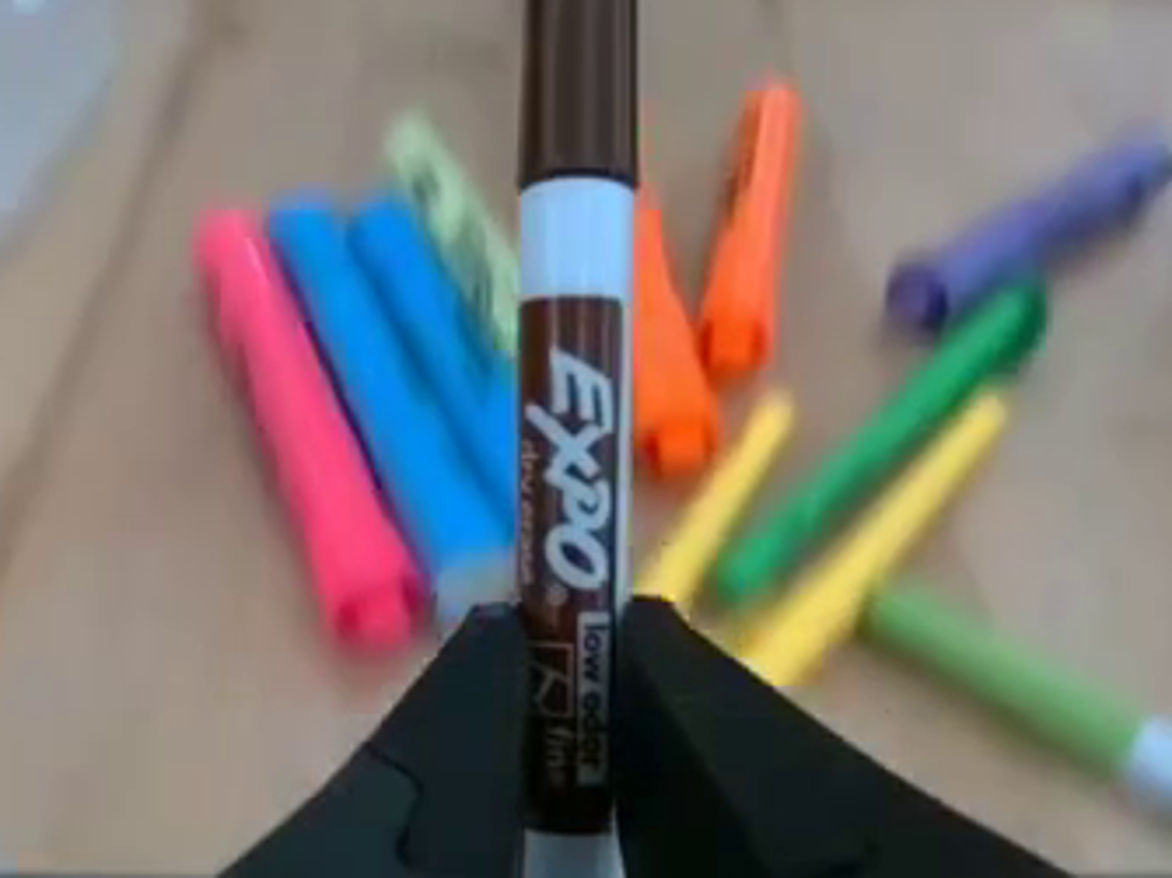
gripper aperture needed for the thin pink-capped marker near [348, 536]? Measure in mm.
16 millimetres
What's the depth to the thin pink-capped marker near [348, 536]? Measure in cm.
20.1 centimetres
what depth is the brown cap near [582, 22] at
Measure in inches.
4.1 inches
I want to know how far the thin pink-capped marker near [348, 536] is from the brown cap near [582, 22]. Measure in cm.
11.5 centimetres
